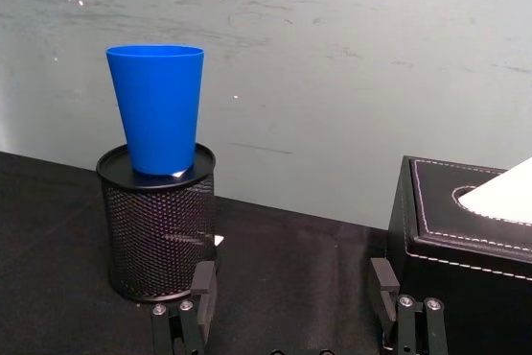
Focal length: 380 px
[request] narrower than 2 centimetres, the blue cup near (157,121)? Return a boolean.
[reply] false
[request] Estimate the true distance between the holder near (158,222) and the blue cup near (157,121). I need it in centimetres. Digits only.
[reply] 6.7
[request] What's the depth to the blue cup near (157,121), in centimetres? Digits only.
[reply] 23.8
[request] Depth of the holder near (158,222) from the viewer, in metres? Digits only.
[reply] 0.249
